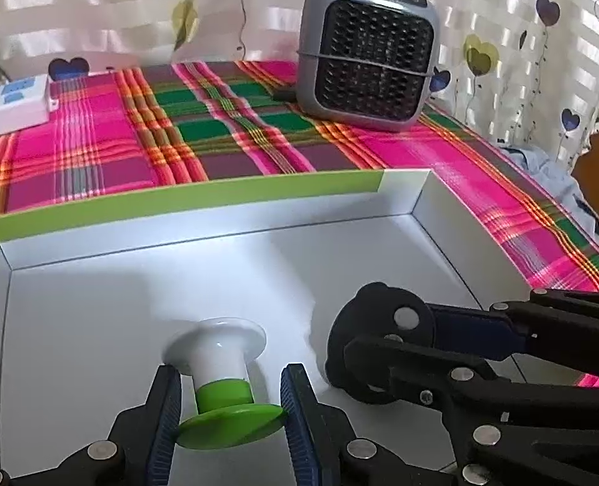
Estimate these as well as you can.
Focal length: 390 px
Comparing the shallow green-rimmed box at (179, 198) and the grey fan heater at (367, 54), the more distant object is the grey fan heater.
In camera coordinates, point (260, 215) has a depth of 19.5 centimetres.
In terms of distance to the camera, between point (157, 241) and point (548, 353) the larger belongs to point (157, 241).
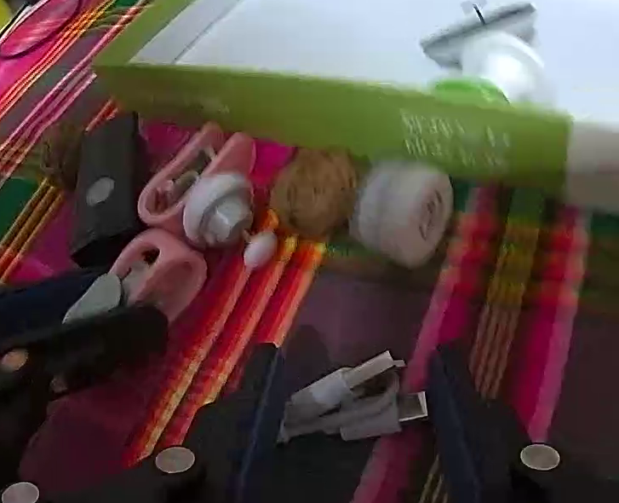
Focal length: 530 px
In camera coordinates, point (12, 401) has a depth of 10.3 centimetres.
In terms of distance to the camera, between point (261, 43) and point (174, 372) the larger belongs to point (261, 43).
